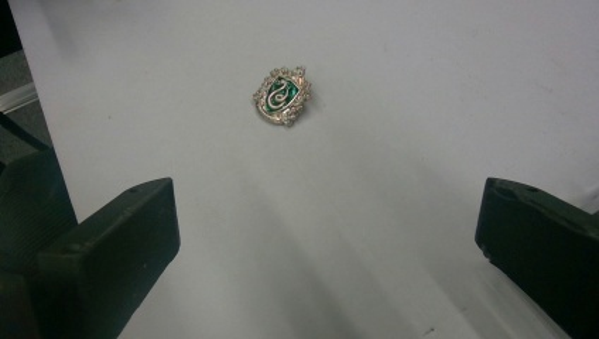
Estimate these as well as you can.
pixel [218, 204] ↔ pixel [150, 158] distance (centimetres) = 5.5
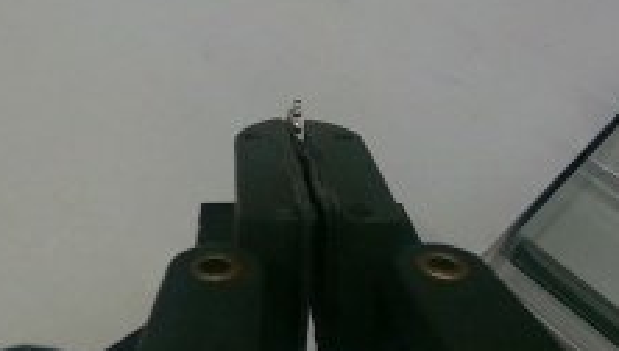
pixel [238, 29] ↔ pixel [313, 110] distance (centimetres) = 5.6
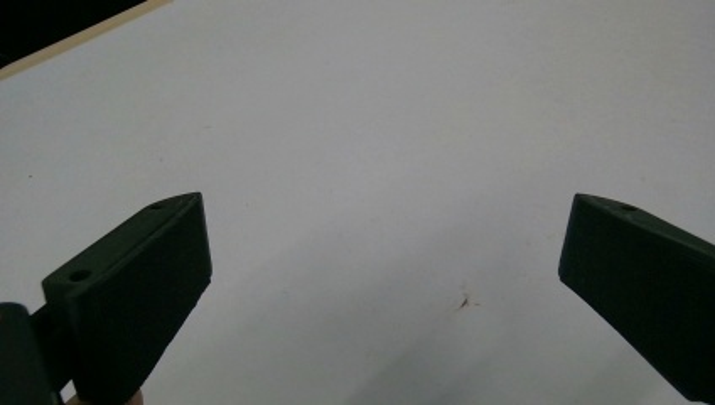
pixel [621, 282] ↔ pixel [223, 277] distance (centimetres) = 15.4
